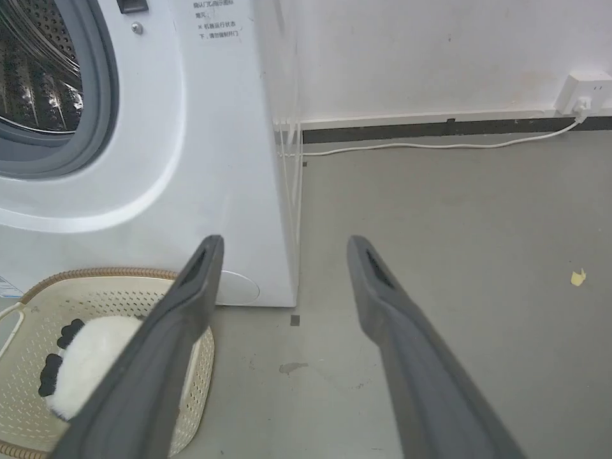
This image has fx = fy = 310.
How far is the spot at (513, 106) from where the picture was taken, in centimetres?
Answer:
roughly 81.3 centimetres
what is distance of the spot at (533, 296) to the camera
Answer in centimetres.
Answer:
roughly 56.3 centimetres
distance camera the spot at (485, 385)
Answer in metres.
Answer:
roughly 0.474 metres
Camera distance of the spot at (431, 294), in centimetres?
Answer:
roughly 57.6 centimetres
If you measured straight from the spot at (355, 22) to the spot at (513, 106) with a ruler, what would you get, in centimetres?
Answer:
roughly 45.6 centimetres
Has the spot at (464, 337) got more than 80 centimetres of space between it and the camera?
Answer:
no
